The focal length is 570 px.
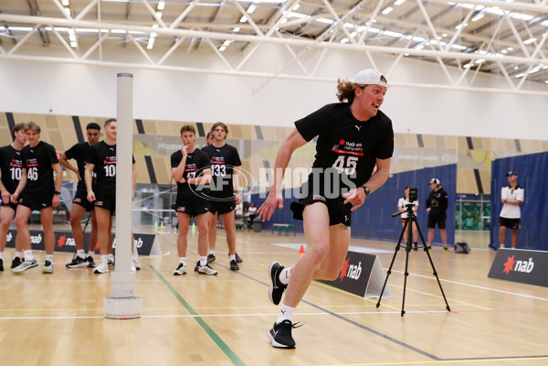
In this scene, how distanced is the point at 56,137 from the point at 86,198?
18868mm

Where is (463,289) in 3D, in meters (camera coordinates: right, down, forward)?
(2.12, 1.19, 6.43)

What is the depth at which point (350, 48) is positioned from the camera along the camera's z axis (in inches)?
682

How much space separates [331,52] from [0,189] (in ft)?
65.5

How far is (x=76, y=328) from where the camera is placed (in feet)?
12.3

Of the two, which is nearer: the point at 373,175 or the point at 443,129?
the point at 373,175

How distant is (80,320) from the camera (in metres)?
4.04

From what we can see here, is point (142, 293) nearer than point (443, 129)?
Yes

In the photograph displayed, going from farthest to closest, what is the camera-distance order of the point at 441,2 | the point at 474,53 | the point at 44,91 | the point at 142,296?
1. the point at 44,91
2. the point at 474,53
3. the point at 441,2
4. the point at 142,296

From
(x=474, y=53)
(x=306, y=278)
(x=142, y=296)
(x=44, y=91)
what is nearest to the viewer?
(x=306, y=278)

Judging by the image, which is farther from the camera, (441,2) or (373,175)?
(441,2)

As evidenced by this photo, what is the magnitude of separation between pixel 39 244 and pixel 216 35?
8.53 metres

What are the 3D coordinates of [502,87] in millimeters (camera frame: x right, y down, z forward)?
(8878, -3704, 22297)

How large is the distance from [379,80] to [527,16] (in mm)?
14560

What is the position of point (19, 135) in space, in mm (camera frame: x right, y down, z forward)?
(-3187, -589, 7199)

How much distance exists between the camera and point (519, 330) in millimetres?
4098

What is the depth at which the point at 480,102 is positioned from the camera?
2719 centimetres

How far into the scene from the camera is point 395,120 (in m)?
26.7

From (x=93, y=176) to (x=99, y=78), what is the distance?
18377mm

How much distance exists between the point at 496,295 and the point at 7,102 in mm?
22866

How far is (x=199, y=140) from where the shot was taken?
1022 inches

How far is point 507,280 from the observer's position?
749 centimetres

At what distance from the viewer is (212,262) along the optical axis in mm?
8852
